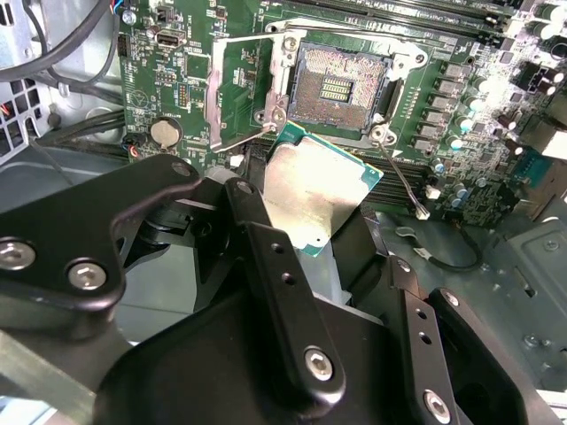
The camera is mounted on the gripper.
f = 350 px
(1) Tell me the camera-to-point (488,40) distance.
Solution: 8.1 in
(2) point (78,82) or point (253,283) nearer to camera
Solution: Point (253,283)
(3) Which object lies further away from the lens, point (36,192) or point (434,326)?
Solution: Point (36,192)
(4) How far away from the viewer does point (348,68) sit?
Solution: 8.8 in
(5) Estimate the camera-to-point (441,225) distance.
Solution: 11.5 in
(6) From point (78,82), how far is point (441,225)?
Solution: 11.8 in
